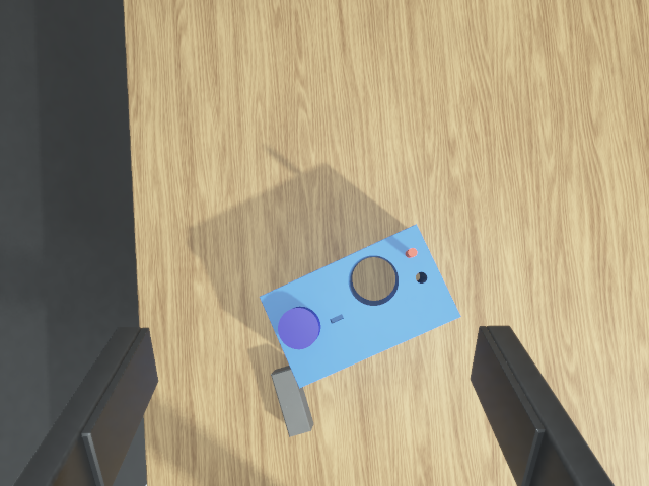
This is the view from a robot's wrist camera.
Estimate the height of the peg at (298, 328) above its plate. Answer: Roughly 0.6 in
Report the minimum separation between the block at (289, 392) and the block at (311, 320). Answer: Roughly 0.4 in
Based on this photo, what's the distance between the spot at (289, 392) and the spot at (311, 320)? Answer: Roughly 4.3 in
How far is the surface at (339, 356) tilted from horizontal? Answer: Roughly 0°
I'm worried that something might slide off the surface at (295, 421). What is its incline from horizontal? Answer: Roughly 0°
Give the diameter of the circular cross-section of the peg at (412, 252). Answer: Roughly 0.3 in
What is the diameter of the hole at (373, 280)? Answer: Roughly 1.9 in
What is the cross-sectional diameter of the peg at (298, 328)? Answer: Roughly 1.5 in
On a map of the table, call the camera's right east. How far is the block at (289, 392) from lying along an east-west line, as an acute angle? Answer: Roughly 73°
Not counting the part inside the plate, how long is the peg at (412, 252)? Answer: Roughly 1.6 in
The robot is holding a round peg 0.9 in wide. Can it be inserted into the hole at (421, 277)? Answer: No
